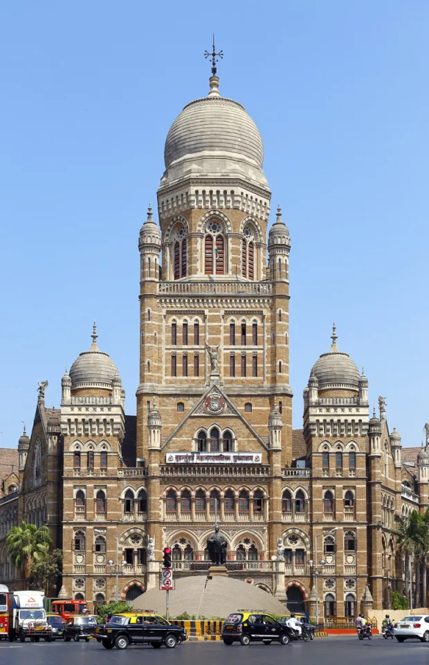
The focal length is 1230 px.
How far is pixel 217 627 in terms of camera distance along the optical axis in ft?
243

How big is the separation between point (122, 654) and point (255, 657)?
20.6 feet

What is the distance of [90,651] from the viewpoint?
57281 mm

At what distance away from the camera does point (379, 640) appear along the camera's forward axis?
7319cm

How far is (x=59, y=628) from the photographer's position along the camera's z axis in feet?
254

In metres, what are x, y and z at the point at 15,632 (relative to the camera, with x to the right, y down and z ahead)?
(-11.67, 17.60, 72.19)

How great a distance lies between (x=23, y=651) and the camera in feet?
184

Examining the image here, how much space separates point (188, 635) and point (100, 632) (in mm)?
13284

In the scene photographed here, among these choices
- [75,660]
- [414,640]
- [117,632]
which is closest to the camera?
[75,660]

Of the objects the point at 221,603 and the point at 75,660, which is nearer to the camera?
the point at 75,660

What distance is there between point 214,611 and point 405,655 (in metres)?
27.5

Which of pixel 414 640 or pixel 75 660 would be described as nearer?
pixel 75 660

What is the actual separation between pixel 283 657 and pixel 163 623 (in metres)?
12.2

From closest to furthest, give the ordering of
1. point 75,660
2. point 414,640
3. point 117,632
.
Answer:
1. point 75,660
2. point 117,632
3. point 414,640

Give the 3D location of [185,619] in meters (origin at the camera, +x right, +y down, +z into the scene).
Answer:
(-1.81, 17.63, 75.62)

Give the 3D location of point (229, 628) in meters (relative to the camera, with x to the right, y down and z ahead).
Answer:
(0.80, 15.92, 66.19)

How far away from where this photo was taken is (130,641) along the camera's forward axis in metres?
61.5

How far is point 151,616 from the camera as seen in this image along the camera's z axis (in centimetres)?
6219

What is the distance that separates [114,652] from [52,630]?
19.8 m

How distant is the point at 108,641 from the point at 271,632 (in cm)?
1004

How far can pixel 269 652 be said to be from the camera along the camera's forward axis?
184ft

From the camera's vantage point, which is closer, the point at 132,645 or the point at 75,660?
the point at 75,660

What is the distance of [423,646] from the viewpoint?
2466 inches
